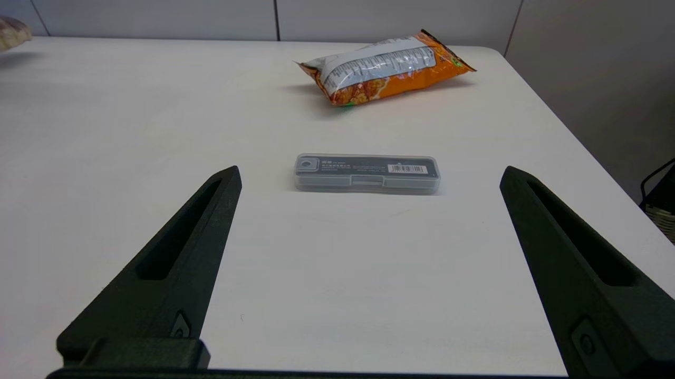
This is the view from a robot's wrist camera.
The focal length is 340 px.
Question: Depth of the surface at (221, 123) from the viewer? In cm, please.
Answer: 42.9

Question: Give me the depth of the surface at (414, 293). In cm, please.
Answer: 25.6

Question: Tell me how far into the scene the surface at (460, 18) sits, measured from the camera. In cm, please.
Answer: 60.4

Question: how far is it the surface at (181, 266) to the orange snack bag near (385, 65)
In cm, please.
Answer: 41.4

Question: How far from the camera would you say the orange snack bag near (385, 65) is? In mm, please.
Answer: 443

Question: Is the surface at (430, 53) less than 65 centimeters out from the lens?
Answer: yes

